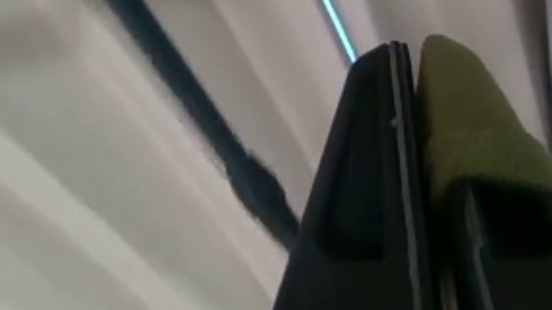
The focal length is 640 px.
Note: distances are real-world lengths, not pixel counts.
straight-line distance pixel (270, 55) to pixel (86, 293): 0.498 meters
pixel (211, 240) → pixel (110, 271) length: 0.148 meters
less depth (pixel (158, 250) vs pixel (270, 55)): Pixel (270, 55)
camera-to-pixel (86, 270) distance: 0.966 meters
direct distance pixel (86, 270)–pixel (158, 250): 0.115 meters
